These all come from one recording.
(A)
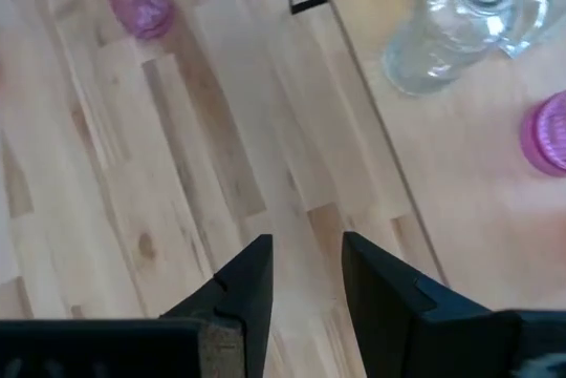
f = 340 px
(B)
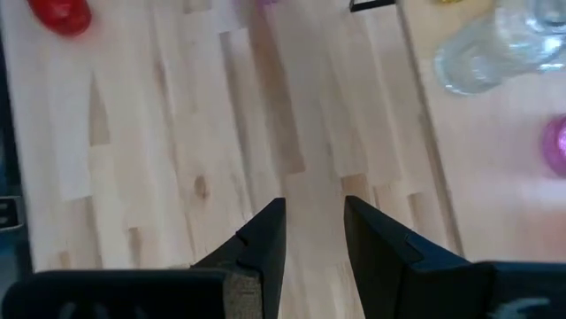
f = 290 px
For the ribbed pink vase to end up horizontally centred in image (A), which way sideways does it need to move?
Left.
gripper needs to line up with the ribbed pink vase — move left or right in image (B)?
Right.
